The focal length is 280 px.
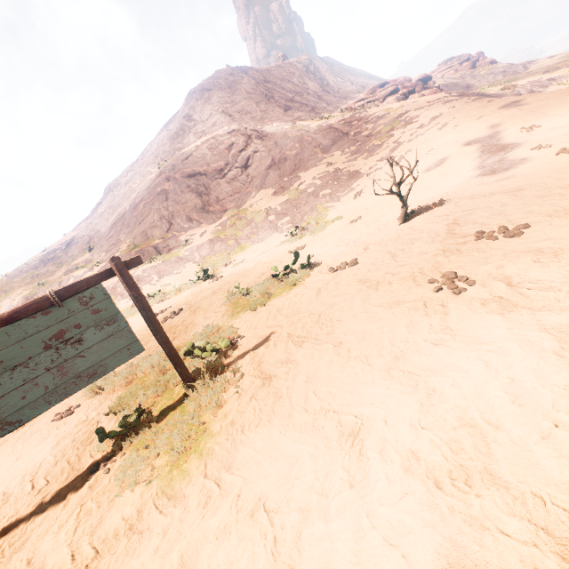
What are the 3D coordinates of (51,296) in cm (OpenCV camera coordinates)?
(-293, 15, 357)

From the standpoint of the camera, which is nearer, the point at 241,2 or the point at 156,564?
the point at 156,564

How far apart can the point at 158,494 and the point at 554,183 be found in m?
9.09

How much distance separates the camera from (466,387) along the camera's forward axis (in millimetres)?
2490

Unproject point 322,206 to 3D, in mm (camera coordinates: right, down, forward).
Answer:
(2196, -4520, 16531)

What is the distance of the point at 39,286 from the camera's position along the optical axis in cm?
2527

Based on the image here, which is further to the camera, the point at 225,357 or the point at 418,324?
the point at 225,357

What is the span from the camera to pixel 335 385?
3.20 meters

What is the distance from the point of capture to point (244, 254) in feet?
53.5

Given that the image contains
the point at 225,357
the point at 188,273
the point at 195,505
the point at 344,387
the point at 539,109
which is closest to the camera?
the point at 195,505

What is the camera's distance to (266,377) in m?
3.96

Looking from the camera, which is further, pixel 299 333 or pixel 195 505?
pixel 299 333

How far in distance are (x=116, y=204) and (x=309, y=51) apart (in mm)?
74372

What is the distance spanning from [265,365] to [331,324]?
124 cm

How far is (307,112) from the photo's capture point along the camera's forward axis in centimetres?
3416

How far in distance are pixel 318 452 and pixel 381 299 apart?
2777mm

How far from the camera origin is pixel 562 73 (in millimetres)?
32094

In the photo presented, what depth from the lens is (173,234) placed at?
22.5 metres

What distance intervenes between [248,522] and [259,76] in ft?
173

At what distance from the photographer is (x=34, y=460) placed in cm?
442

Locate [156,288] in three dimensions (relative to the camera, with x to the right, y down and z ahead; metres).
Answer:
(-7.66, 0.24, 17.08)

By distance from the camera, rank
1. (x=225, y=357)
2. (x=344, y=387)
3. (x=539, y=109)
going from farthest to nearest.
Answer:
(x=539, y=109) → (x=225, y=357) → (x=344, y=387)

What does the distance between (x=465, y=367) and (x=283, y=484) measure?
1.95 m
